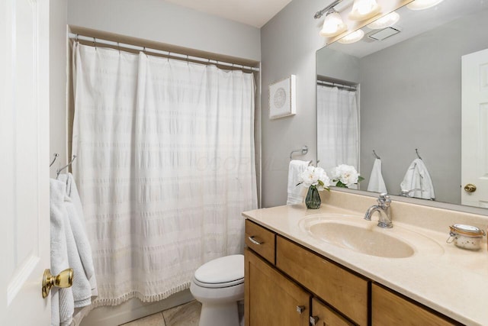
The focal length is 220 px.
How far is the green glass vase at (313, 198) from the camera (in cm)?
143.3
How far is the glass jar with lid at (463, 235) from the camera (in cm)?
80.1
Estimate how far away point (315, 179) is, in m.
1.374
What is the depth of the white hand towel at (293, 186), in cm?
163.0
